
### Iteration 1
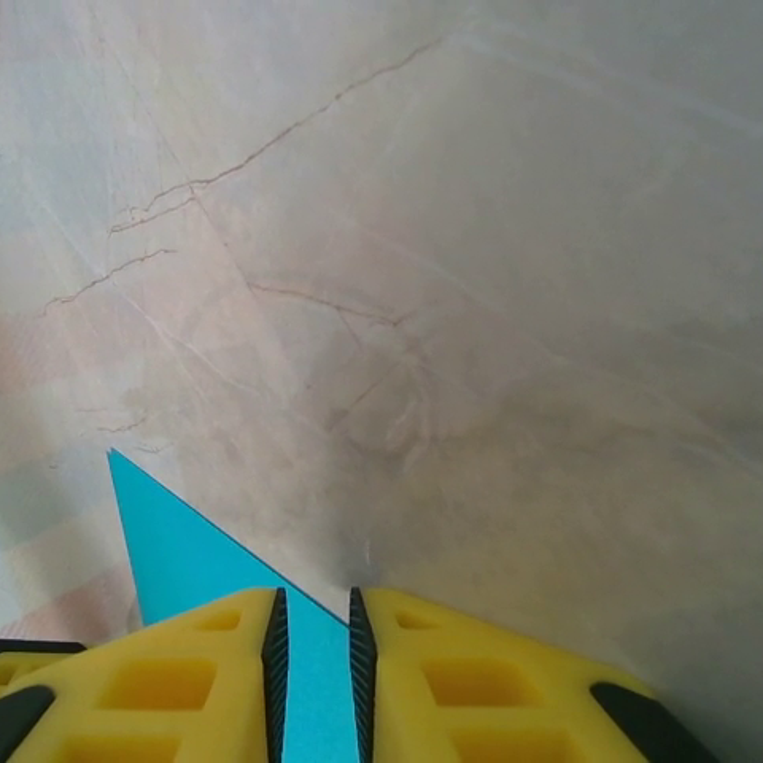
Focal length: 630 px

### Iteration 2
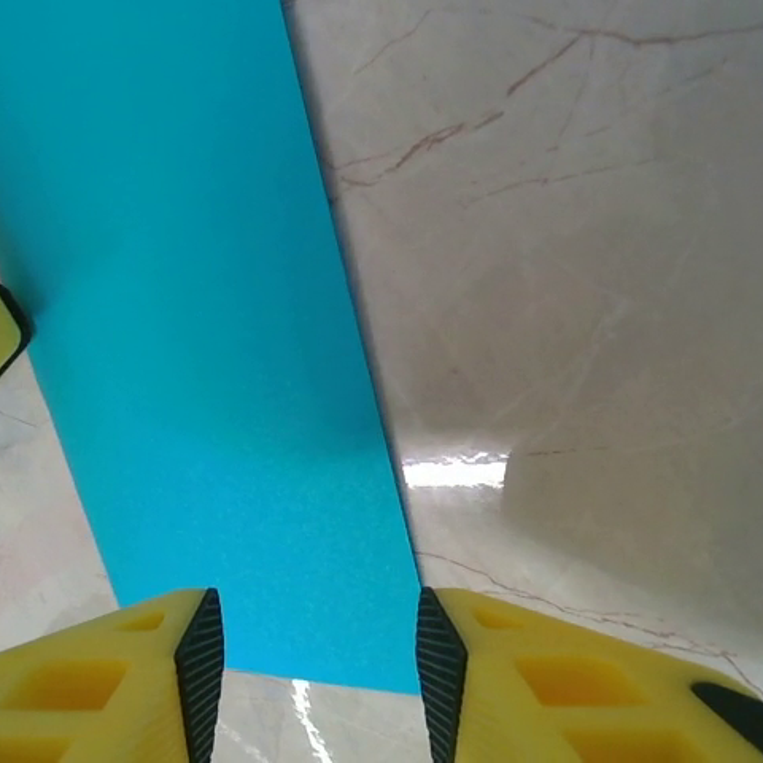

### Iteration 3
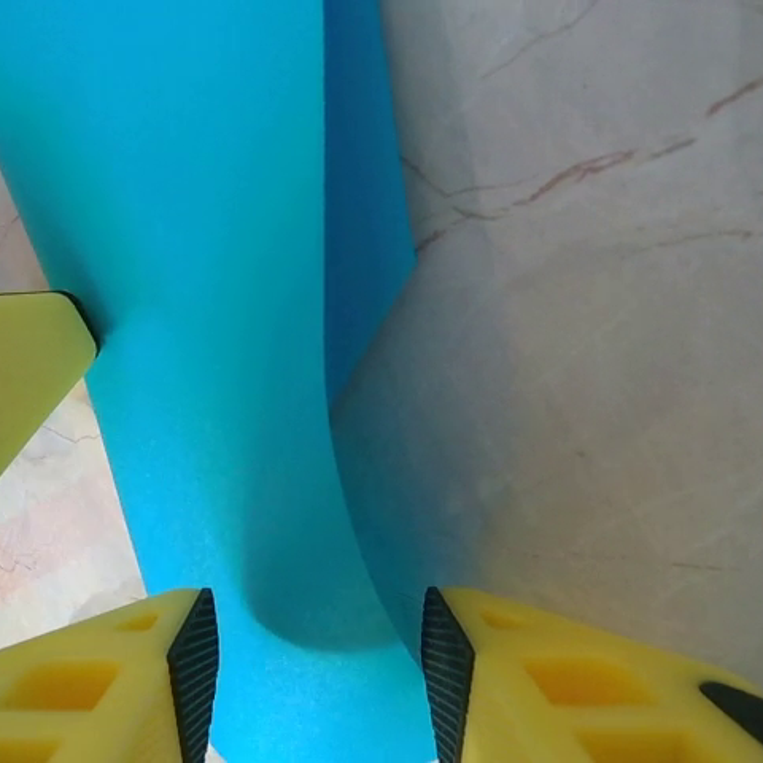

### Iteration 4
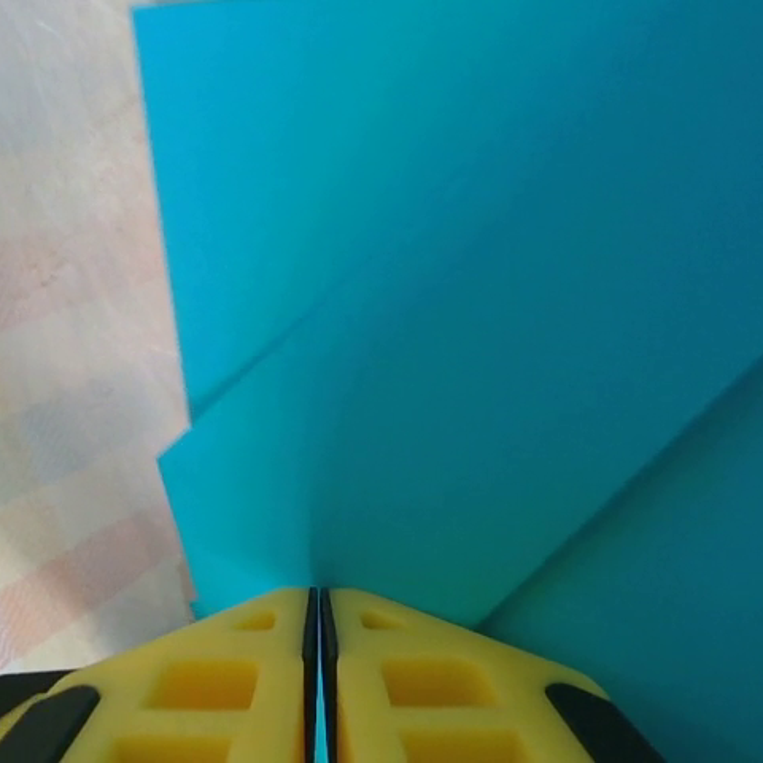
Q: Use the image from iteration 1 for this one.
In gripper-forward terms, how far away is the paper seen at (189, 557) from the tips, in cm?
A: 3.8
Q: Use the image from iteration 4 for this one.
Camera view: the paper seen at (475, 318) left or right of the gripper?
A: right
